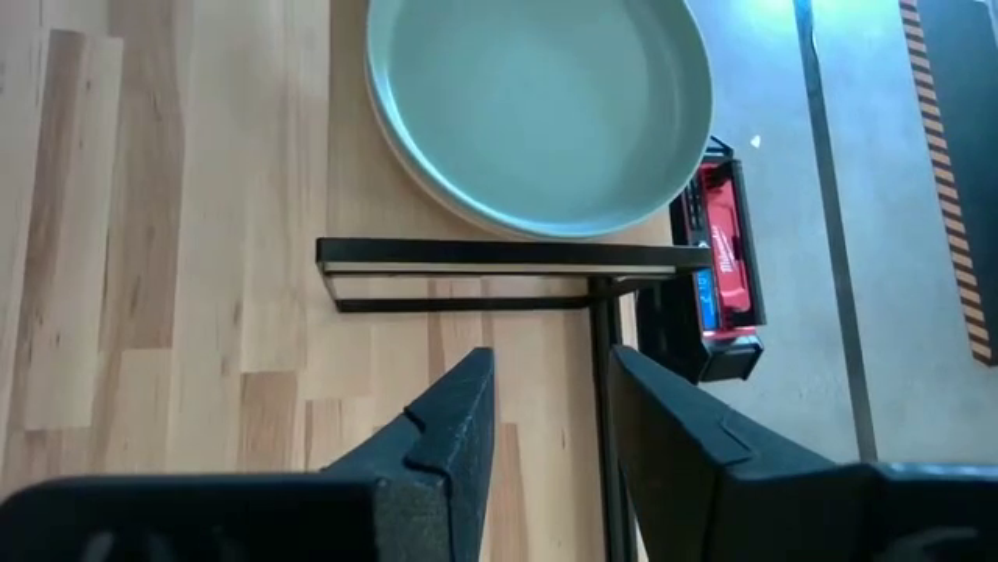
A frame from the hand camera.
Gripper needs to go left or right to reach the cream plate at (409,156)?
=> Left
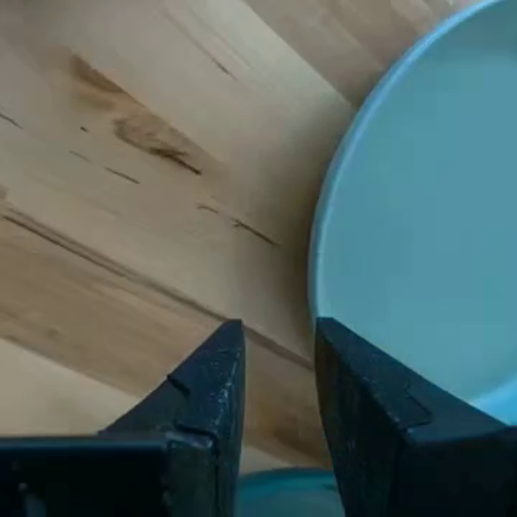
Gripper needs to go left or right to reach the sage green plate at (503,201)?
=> Right
